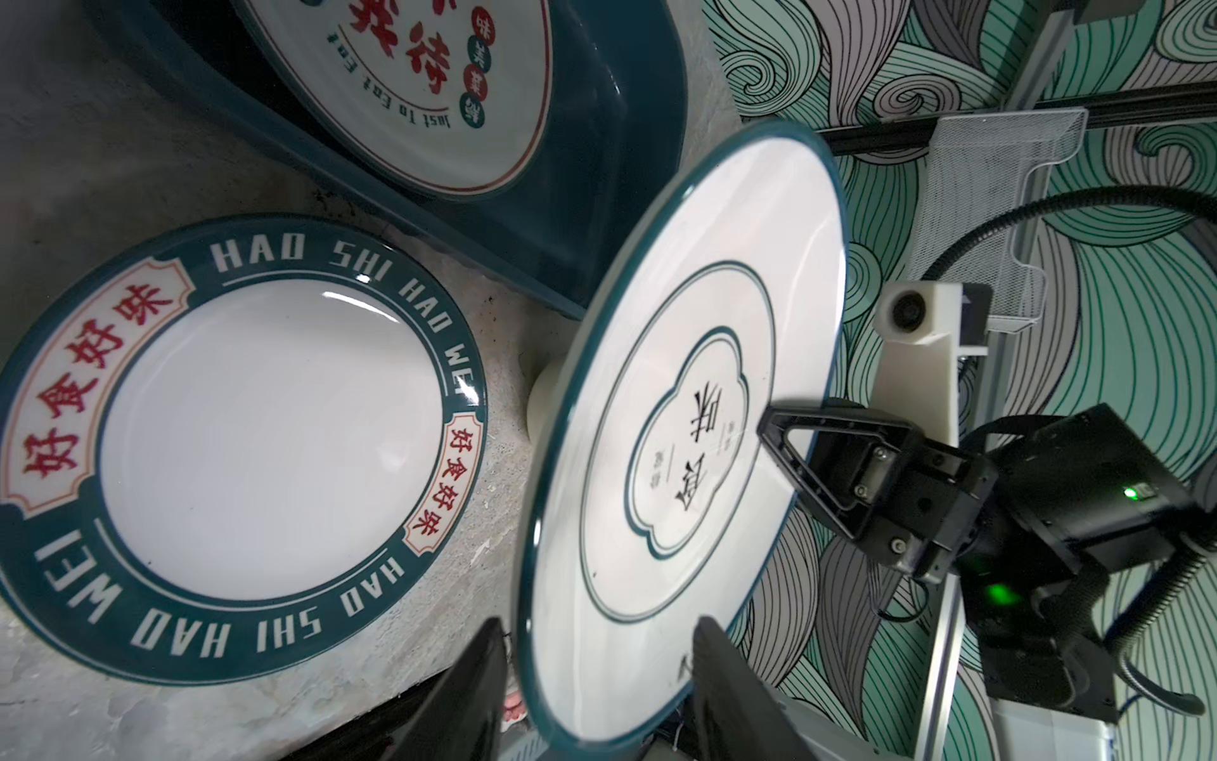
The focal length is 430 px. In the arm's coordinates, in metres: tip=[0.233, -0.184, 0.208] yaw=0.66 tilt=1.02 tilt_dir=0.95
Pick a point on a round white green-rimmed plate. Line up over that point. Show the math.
Round white green-rimmed plate: at (243, 394)
Going straight down, the gripper lands at: (544, 613)
Error right in the picture ~ 0.003 m
Error up in the picture ~ 0.029 m
Picture right, in the arm's axes = (cos(yaw), sin(yaw)) = (cos(0.66), sin(0.66)) = (0.790, 0.613)
Picture up, in the arm's axes = (-sin(yaw), cos(yaw)) = (-0.613, 0.790)
Move = error right * picture right + error up * picture up = 0.003 * (0.790, 0.613) + 0.029 * (-0.613, 0.790) = (-0.015, 0.025) m
New position = tip + move = (0.233, -0.184) + (-0.015, 0.025) = (0.218, -0.159) m
Distance to move = sqrt((-0.015)**2 + 0.025**2) = 0.029 m
Lined up already (within 0.02 m)? 0.029 >= 0.02, so no
